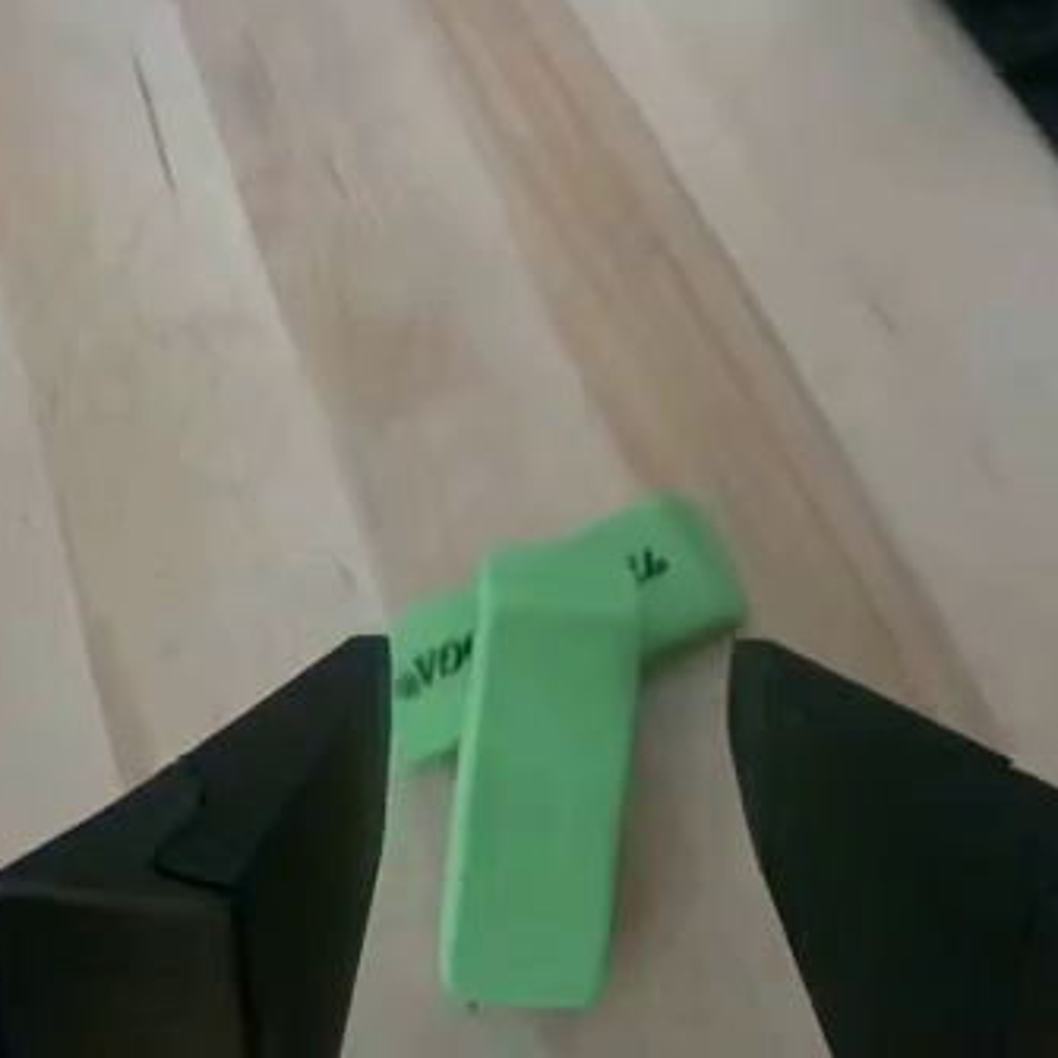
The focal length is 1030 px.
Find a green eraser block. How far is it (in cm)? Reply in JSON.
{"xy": [544, 759], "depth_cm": 13.4}
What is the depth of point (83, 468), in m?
0.17
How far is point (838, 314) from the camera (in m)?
0.17
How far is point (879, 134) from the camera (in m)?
0.19
